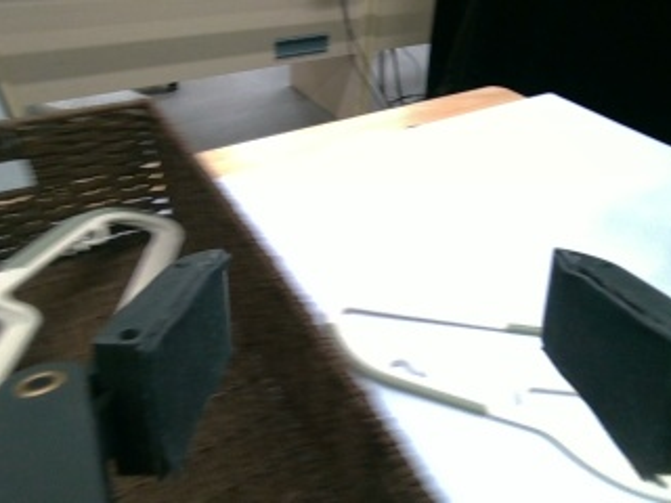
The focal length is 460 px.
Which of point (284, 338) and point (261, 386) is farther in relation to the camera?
point (261, 386)

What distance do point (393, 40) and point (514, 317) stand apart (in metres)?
1.680

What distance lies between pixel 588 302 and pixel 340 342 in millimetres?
249

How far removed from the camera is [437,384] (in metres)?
0.295

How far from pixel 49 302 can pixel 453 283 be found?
1.013ft

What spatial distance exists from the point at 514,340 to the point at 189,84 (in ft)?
7.267

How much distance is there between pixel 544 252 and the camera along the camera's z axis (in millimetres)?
413

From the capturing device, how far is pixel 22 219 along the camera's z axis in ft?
1.102

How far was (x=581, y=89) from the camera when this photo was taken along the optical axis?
115.6cm

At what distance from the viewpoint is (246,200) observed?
1.482ft

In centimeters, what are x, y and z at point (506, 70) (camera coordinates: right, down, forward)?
(52.1, -55.3, 137.6)

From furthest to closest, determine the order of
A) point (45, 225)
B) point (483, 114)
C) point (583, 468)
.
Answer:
1. point (483, 114)
2. point (45, 225)
3. point (583, 468)

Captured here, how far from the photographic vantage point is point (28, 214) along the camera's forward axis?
0.336 meters

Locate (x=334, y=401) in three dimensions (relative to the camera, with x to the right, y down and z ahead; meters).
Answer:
(0.000, 0.059, 0.179)

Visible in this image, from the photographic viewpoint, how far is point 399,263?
0.391 meters

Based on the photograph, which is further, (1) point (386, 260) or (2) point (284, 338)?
(1) point (386, 260)

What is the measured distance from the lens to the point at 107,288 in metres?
0.344
